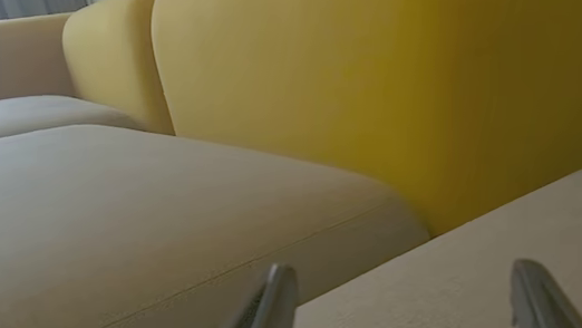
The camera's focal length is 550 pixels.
range offset point (153, 174) behind point (377, 87) (inches): 5.6
deeper of point (340, 210) and point (50, 287): point (340, 210)
camera-to-yellow back cushion at (400, 29) distance (inches): 23.0
